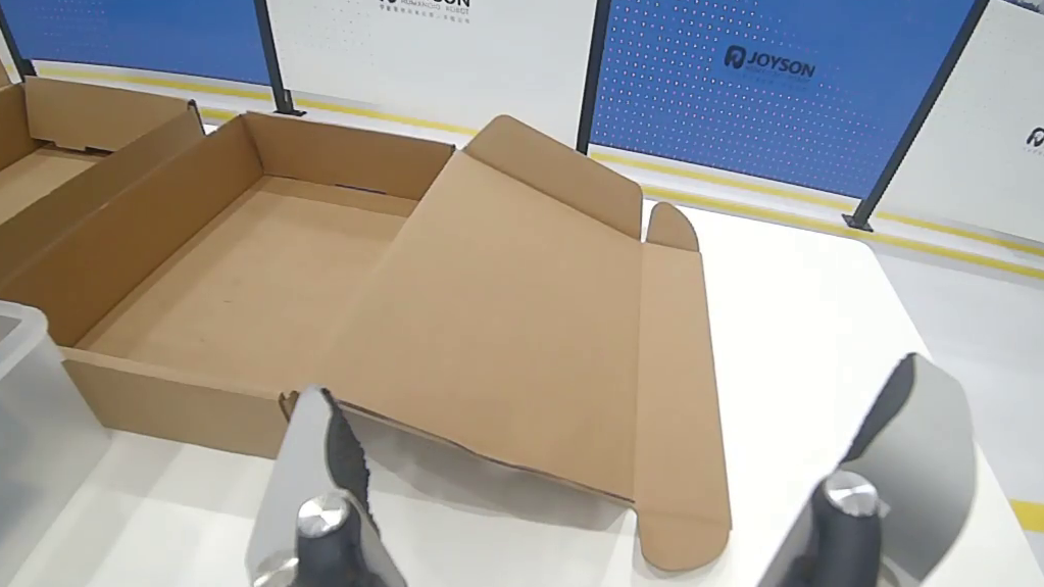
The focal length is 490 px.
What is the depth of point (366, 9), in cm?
202.9
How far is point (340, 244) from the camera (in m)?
0.439
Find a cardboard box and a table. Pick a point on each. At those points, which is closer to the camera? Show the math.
Cardboard box: at (549, 332), depth ≈ 36.3 cm
Table: at (141, 556), depth ≈ 24.3 cm
Compare the depths: 24.3 < 36.3
Answer: table
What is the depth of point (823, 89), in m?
2.073
